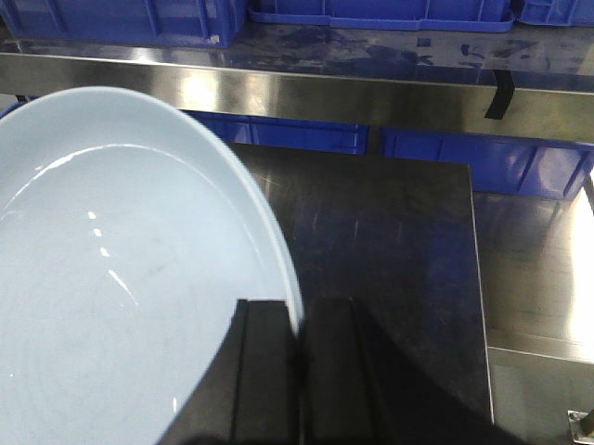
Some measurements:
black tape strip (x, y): (499,93)
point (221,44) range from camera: 59cm
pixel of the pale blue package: can't see any pale blue package
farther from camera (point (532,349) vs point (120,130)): point (532,349)
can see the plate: YES
